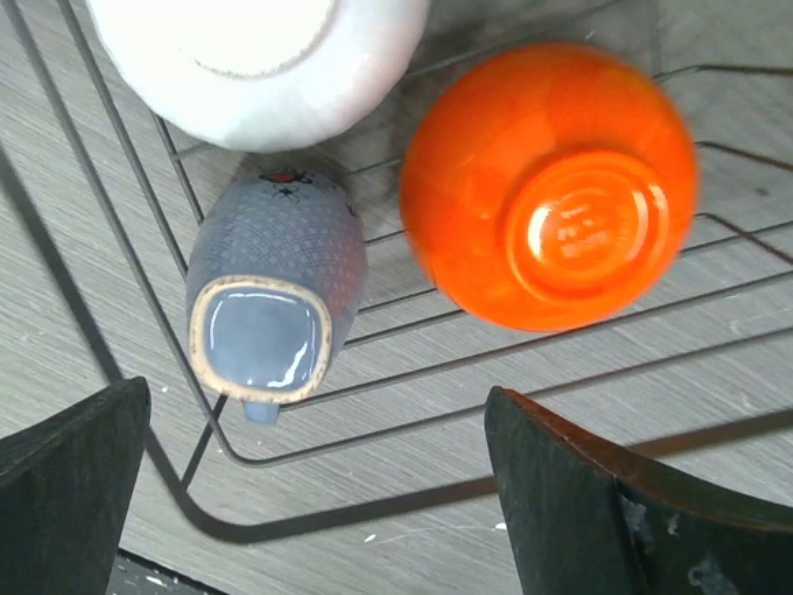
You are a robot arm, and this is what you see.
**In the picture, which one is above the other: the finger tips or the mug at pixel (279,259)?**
The mug at pixel (279,259).

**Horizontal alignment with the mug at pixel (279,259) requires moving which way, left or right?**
Left.

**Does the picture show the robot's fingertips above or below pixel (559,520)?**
Above.

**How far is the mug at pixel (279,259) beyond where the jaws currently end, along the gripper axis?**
Approx. 4.6 centimeters.

